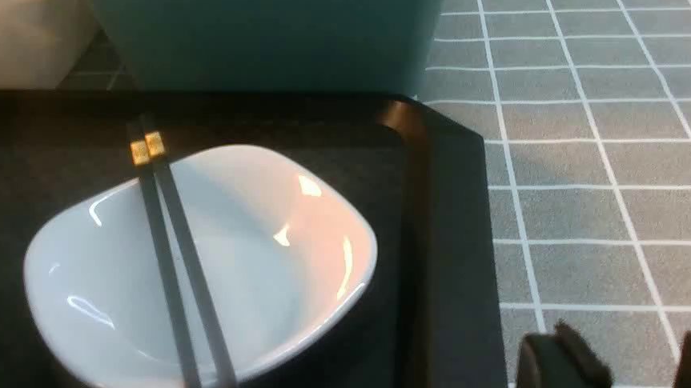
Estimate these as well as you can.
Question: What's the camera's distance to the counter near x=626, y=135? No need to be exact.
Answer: 15in

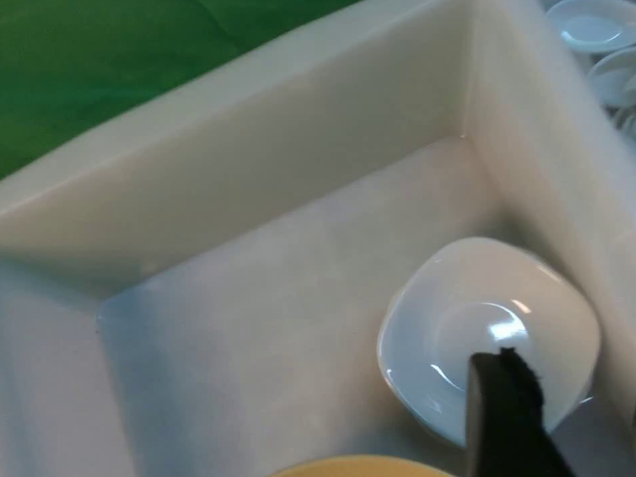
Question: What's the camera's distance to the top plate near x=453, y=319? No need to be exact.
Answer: 16in

